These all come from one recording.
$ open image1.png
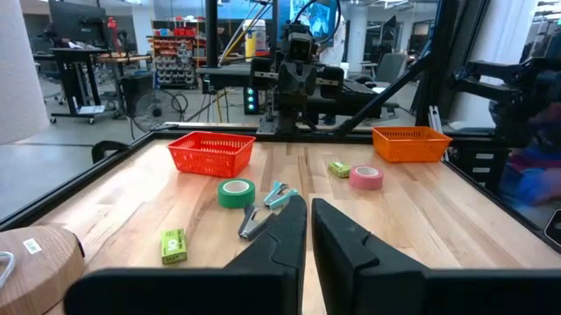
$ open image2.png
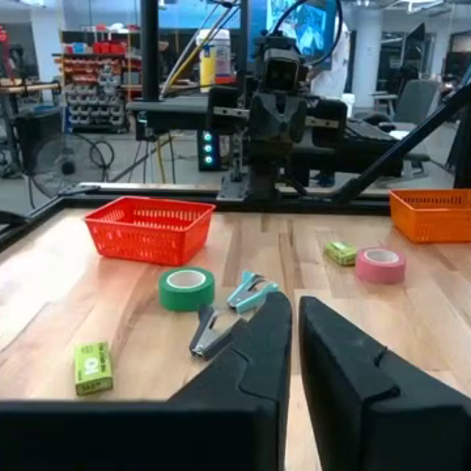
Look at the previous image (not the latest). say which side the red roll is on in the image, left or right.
right
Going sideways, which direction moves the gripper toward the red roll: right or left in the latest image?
right
